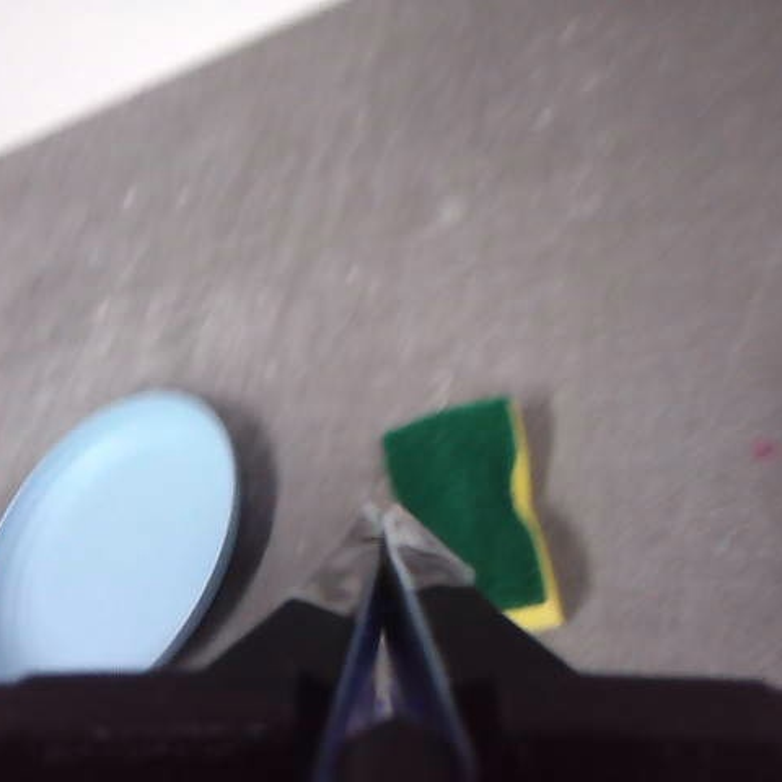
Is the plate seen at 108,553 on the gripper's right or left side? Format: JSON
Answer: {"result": "left"}
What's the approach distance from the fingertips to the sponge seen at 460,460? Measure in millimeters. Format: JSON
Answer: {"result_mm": 184}
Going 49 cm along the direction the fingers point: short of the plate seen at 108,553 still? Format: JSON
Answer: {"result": false}
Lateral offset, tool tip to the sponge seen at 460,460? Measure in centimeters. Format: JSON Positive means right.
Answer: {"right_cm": 3.5}
